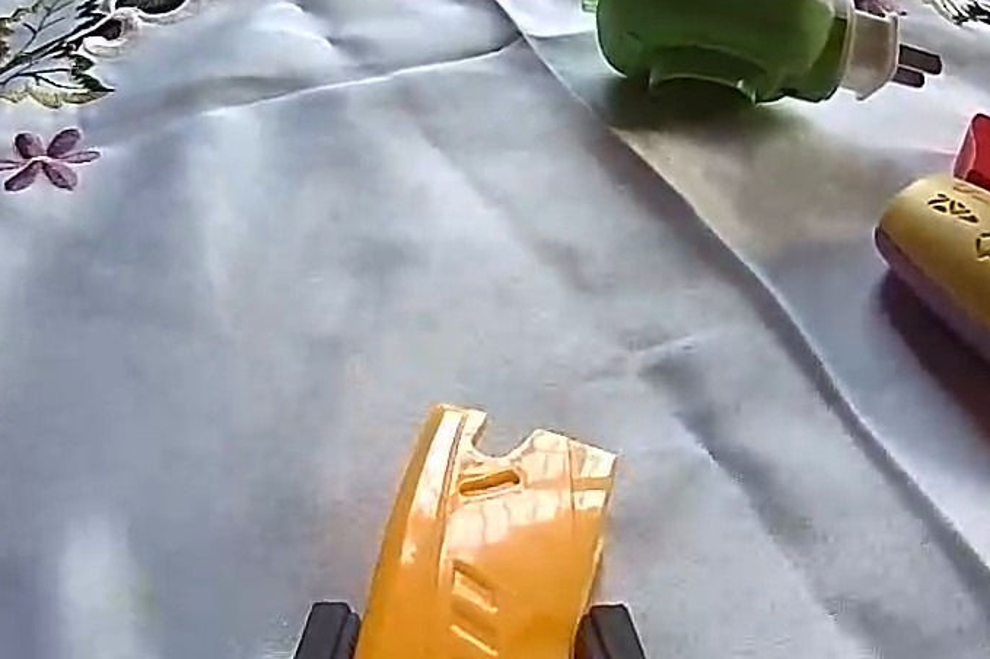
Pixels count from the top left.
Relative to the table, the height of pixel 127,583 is 0.0 inches.
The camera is 4.7 inches above the table.
